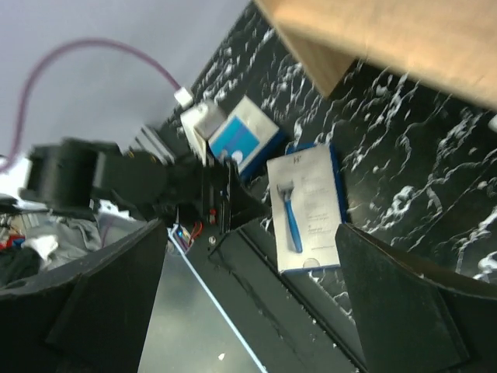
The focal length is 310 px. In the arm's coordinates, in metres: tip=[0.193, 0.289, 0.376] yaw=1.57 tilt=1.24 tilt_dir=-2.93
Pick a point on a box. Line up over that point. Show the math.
Box: pixel (307, 201)
Spot straight below the gripper: (380, 267)
Gap right in the picture ~ -0.089 m
Gap up in the picture ~ 0.102 m
Picture right, in the arm's axes = (cos(yaw), sin(yaw)) = (cos(1.57), sin(1.57)) = (0.001, 1.000)
Picture up, in the arm's axes = (-sin(yaw), cos(yaw)) = (-1.000, 0.001)
Move = gap right * picture right + gap up * picture up = -0.089 * (0.001, 1.000) + 0.102 * (-1.000, 0.001) = (-0.102, -0.089) m
Target = tip + move = (0.193, 0.289) + (-0.102, -0.089) = (0.091, 0.200) m
Distance to move = sqrt((-0.102)**2 + (-0.089)**2) = 0.135 m
Already lined up (within 0.02 m)? 0.135 >= 0.02, so no
